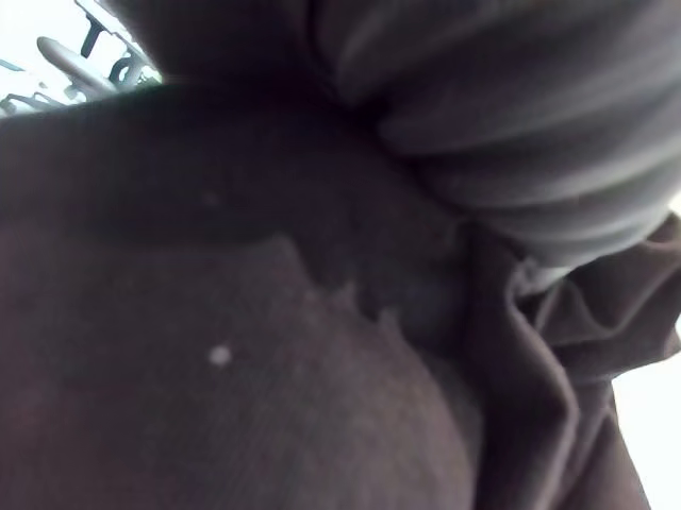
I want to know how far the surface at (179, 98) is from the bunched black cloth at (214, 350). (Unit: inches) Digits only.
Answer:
2.0
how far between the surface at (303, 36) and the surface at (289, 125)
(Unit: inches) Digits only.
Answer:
0.7
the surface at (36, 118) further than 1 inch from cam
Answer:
Yes.
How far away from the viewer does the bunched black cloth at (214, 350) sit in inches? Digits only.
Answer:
2.0
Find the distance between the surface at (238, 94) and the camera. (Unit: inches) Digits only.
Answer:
2.5
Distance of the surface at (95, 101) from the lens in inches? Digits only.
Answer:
2.5
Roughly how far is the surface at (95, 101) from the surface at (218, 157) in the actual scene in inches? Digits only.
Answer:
1.1
